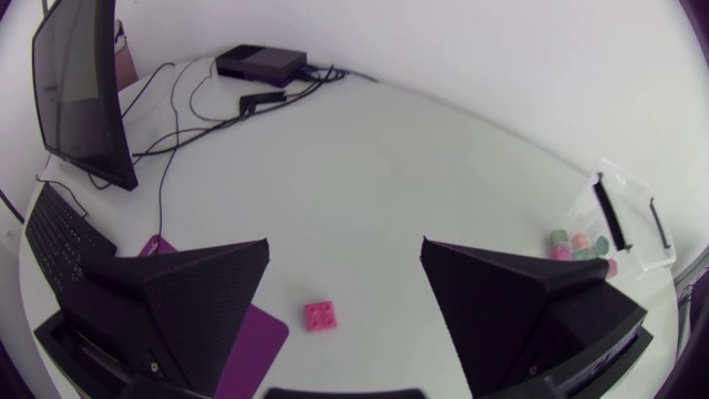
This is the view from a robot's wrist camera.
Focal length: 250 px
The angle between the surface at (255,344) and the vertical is 88°.
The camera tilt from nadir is 36°.
